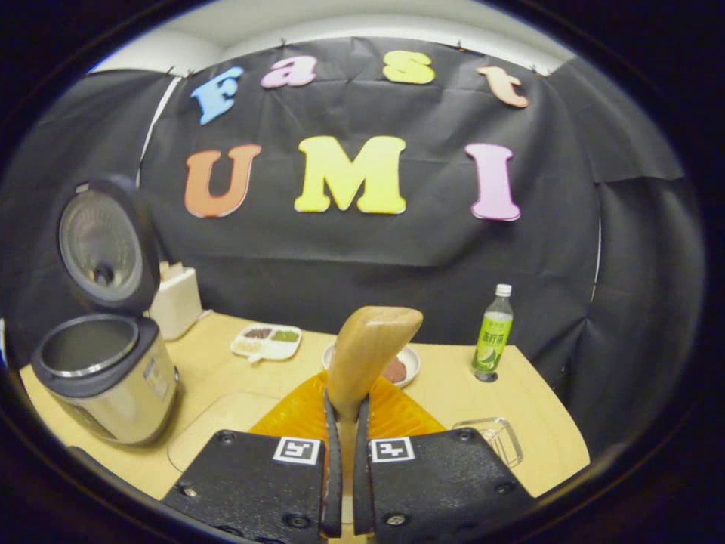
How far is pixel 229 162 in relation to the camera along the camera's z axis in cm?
69.5

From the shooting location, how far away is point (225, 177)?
70.6 cm

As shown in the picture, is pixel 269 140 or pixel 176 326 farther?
pixel 269 140

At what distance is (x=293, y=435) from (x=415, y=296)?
0.716 meters

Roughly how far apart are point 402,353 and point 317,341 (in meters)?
0.221

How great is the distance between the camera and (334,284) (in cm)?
77.1

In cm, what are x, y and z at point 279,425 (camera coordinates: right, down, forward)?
(-3.2, 7.0, 7.4)

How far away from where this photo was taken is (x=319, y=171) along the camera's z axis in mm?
722

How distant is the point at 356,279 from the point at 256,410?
0.536 meters

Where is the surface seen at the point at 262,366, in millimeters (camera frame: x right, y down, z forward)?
(-209, 228, 445)

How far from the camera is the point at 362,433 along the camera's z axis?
0.233ft

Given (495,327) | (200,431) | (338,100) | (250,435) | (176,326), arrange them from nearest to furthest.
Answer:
1. (250,435)
2. (200,431)
3. (495,327)
4. (176,326)
5. (338,100)

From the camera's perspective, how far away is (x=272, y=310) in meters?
0.788

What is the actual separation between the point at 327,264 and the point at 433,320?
1.331ft

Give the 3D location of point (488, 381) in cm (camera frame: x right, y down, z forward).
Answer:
(27.4, 26.0, 41.4)

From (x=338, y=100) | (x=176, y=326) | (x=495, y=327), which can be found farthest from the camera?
(x=338, y=100)

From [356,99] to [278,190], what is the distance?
480 mm

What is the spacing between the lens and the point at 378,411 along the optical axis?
8.9 cm

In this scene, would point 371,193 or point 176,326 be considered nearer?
point 176,326

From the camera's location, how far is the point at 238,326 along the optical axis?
2.064 ft

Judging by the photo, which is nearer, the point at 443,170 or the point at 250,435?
the point at 250,435

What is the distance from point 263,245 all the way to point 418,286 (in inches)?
20.75

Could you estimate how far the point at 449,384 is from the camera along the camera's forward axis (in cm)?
42.1
